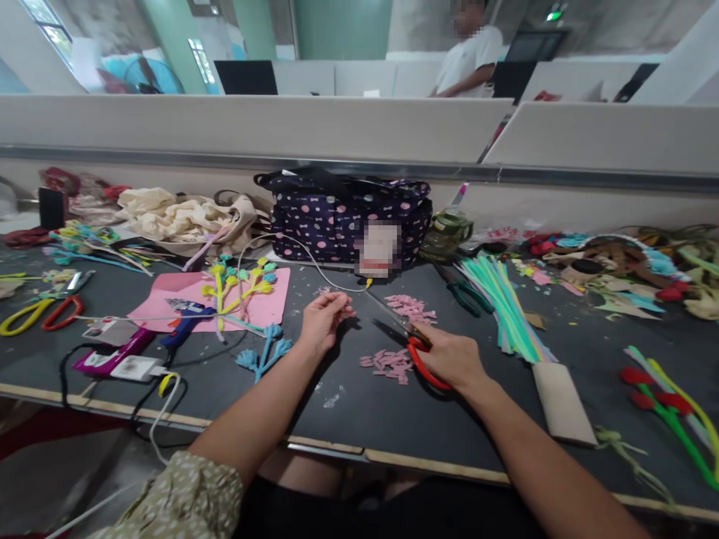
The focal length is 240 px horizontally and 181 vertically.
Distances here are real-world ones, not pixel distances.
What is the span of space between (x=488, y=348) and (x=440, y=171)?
18.68 inches

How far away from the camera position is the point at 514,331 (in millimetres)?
445

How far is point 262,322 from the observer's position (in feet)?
1.500

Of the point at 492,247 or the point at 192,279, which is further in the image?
the point at 492,247

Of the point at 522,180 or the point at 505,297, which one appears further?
the point at 522,180

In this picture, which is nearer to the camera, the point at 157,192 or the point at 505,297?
the point at 505,297

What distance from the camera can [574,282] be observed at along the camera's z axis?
602 millimetres

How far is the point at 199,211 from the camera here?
568 millimetres

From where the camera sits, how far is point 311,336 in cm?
35.7

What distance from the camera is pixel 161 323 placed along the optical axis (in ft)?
1.425

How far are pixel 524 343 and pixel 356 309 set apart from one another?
300 millimetres

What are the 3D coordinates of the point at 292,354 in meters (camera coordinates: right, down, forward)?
(-0.098, 0.163, 0.338)

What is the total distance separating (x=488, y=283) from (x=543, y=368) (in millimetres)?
222

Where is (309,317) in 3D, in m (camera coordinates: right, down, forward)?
(-0.083, 0.106, 0.387)

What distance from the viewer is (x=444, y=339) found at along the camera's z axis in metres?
0.344

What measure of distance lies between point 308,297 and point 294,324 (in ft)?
0.273

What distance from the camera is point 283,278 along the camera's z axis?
0.555 metres

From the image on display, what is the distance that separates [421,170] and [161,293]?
683 mm

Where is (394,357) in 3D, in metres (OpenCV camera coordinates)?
(0.058, 0.196, 0.405)

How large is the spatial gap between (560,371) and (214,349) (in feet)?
1.853

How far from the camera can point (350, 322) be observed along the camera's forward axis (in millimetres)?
459
